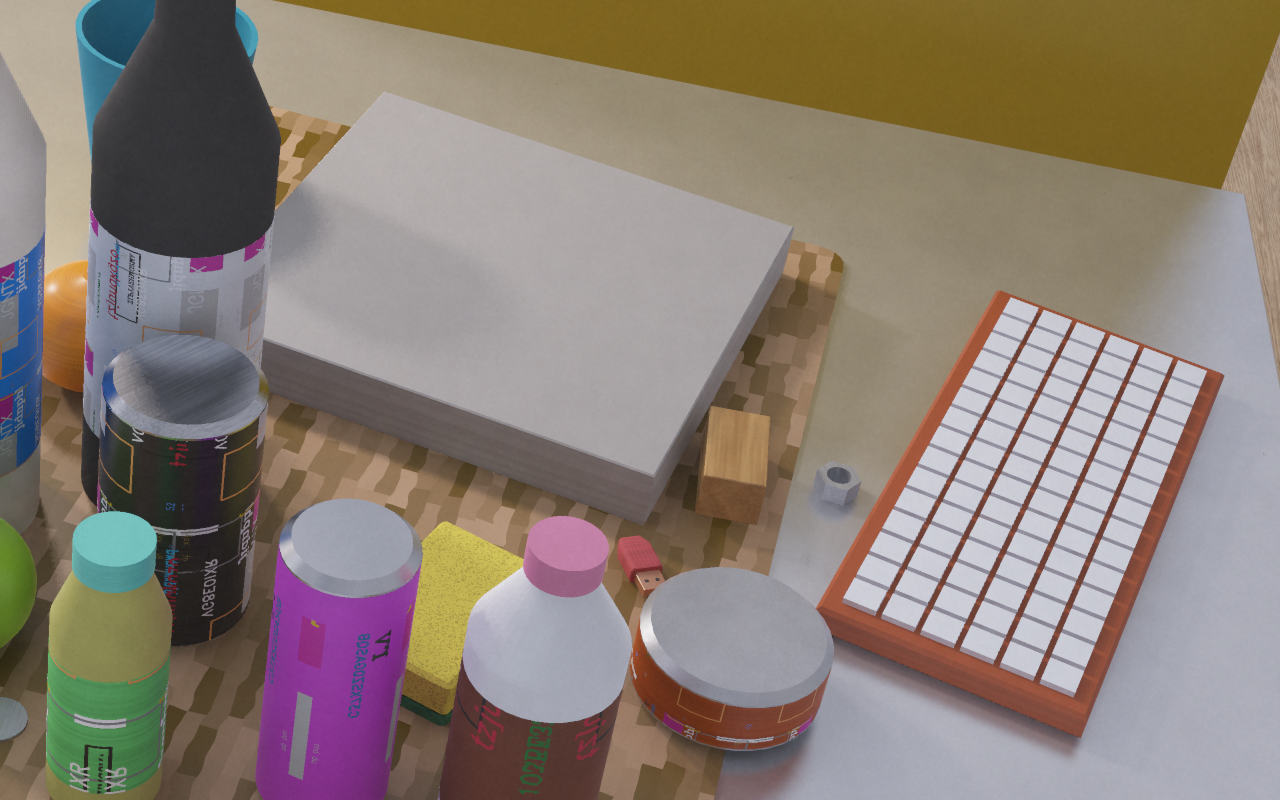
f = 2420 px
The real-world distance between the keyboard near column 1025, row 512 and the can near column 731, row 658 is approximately 21.3 cm.
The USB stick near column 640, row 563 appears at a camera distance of 109.9 cm.
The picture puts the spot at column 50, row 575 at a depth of 104.3 cm.
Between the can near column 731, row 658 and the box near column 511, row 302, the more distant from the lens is the box.
